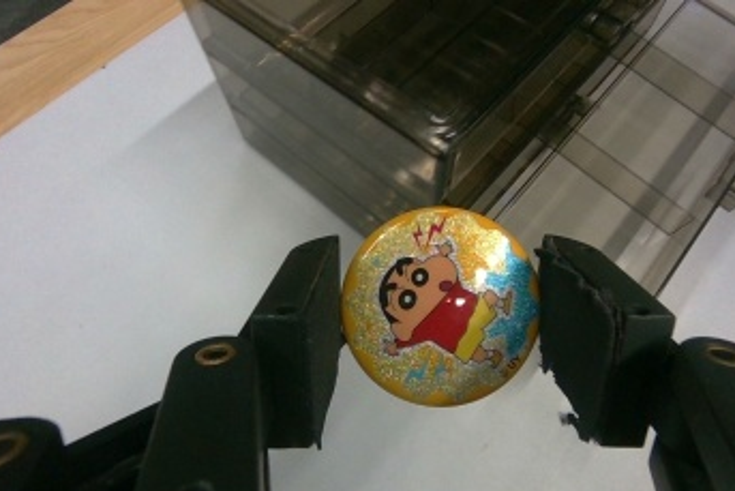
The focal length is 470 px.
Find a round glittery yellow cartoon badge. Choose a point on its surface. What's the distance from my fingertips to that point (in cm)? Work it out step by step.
Where the fingertips would meet: pixel (436, 288), depth ≈ 11.4 cm
Round glittery yellow cartoon badge: pixel (442, 284), depth ≈ 8.7 cm
Forward = object depth - fingertip depth = 8.7 - 11.4 = -2.7 cm
Right of the fingertips ≈ -0.1 cm
Down from the fingertips ≈ -0.3 cm
Total distance = √(forward² + right² + down²) = √((-2.7)² + (-0.1)² + (-0.3)²) = 2.7 cm
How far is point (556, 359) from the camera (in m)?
0.09
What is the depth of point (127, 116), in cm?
27.6
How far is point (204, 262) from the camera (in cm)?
23.8
